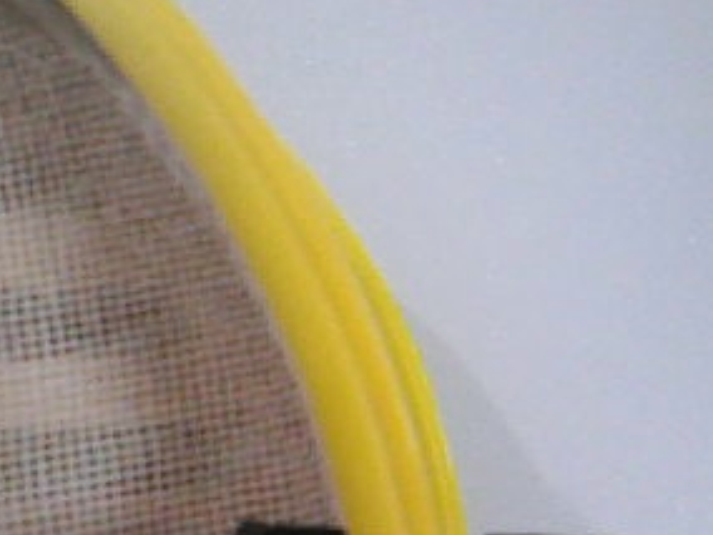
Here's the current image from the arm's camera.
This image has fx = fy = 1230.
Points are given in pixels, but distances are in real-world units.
The vector from the spot at pixel (16, 162) to the spot at pixel (106, 528) has a length of 5.0cm.
The estimated depth of the spot at pixel (106, 528) from the camera is 16.1cm.
The distance between the lens and the spot at pixel (310, 270) is 10.2cm.
Of the spot at pixel (259, 415) and the spot at pixel (711, 300), the one with the larger depth is the spot at pixel (711, 300).
The range from the camera to the spot at pixel (16, 162) is 16.9cm.
For the spot at pixel (646, 264) versus the spot at pixel (58, 280), the deeper object is the spot at pixel (646, 264).
A straight line from the spot at pixel (310, 270) to the spot at pixel (711, 300) would be 16.2cm long.
A string stretched from the spot at pixel (259, 415) to the spot at pixel (646, 264) would measure 11.4cm.
